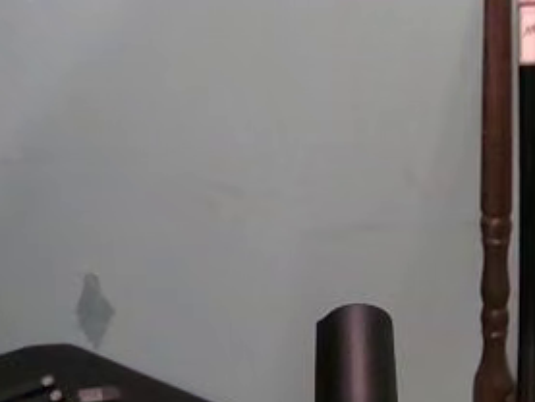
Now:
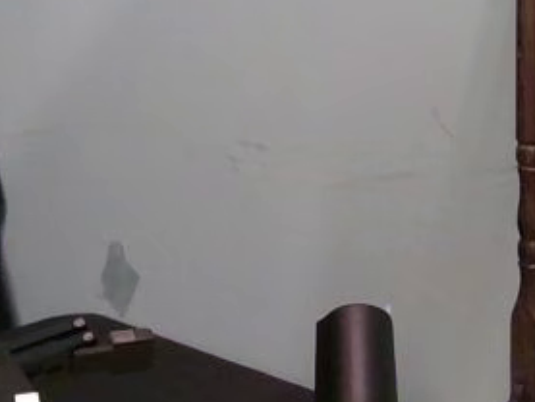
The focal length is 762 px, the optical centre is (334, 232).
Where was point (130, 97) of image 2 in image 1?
[109, 134]
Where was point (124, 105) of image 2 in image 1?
[103, 142]
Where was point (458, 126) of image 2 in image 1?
[430, 182]
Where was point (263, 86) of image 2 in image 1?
[240, 131]
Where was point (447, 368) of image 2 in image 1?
out of view
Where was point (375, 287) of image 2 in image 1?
hidden
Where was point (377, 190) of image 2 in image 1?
[350, 240]
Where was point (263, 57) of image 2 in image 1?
[241, 103]
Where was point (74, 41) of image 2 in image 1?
[55, 76]
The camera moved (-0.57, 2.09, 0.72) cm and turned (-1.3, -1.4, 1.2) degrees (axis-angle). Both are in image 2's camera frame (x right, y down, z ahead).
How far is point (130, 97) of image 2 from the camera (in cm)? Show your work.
Same point in image 1: (109, 134)
Lens distortion: small
Without the rotation = (109, 134) rotated by (1.3, 1.4, -1.2) degrees = (126, 122)
Shift in y = 122 - 97 = 25 px
Pixels from centre = 122 - 232 = -110 px
Depth = (focal length * move down - pixels from centre * move ahead) / shift = (762 * 2.09 - (-110) * 0.72) / 25 = (1592.58 - (-79.2)) / 25 = 1671.78 / 25 = 66.9 cm
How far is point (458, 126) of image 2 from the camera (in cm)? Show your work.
Same point in image 1: (430, 182)
Lens distortion: small
Without the rotation = (430, 182) rotated by (1.3, 1.4, -1.2) degrees = (448, 162)
Shift in y = 162 - 126 = 36 px
Pixels from centre = 162 - 232 = -70 px
Depth = (focal length * move down - pixels from centre * move ahead) / shift = (762 * 2.09 - (-70) * 0.72) / 36 = (1592.58 - (-50.4)) / 36 = 1642.98 / 36 = 45.6 cm
